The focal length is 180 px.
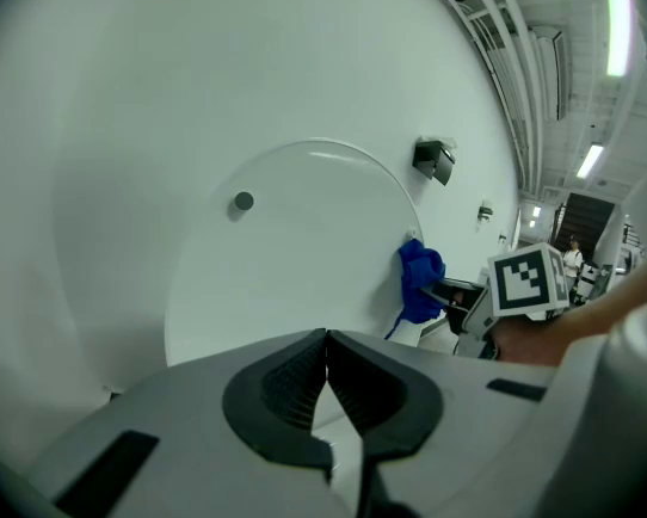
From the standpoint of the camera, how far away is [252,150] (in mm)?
353

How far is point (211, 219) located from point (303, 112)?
41.1 centimetres

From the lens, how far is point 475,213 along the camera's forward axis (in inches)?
45.35

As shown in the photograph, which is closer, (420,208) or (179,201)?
(179,201)

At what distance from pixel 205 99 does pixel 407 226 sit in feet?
1.580

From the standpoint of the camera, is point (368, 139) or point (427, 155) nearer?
point (368, 139)

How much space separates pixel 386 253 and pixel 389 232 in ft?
0.109

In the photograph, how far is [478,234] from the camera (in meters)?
1.321

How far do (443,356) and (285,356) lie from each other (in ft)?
0.235

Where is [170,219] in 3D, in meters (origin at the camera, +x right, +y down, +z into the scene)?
(-0.334, -0.080, 0.316)

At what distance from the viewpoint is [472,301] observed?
0.183 meters

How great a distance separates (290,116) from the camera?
358mm

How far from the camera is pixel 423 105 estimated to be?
1.784ft

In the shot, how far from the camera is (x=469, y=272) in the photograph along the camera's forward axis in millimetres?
1473

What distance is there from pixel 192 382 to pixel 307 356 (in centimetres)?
5.4

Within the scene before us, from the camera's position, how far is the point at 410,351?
0.259 ft

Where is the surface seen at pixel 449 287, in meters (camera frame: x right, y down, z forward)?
(0.165, 0.040, 0.210)

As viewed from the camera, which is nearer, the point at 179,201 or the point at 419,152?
the point at 179,201

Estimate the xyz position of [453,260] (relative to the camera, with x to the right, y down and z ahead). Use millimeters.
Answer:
(922, 28, 1125)

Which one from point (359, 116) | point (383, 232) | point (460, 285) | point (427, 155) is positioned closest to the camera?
point (460, 285)

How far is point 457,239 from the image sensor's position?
1063 millimetres

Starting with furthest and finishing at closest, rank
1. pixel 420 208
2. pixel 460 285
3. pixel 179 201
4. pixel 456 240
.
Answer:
pixel 456 240
pixel 420 208
pixel 179 201
pixel 460 285

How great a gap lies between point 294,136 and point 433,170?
0.532 metres
